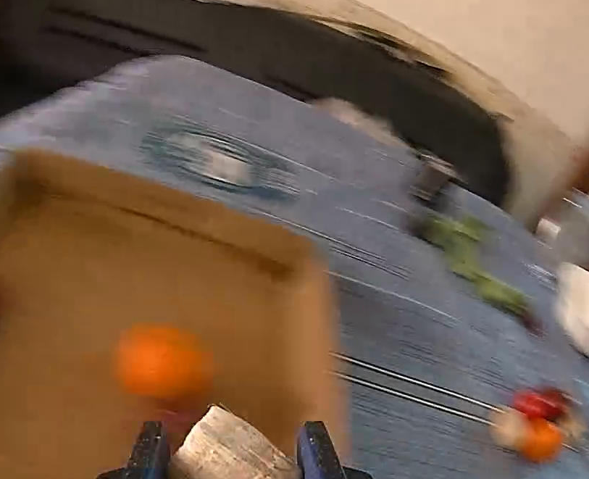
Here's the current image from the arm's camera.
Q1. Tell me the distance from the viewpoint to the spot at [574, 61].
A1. 139 centimeters.

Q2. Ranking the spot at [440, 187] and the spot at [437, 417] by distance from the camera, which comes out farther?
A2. The spot at [440, 187].

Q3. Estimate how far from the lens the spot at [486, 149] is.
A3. 139 centimeters.

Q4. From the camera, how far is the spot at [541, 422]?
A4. 28 centimeters.

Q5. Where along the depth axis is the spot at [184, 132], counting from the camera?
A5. 45 centimeters.

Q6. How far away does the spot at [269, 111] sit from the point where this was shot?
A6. 61 centimeters.

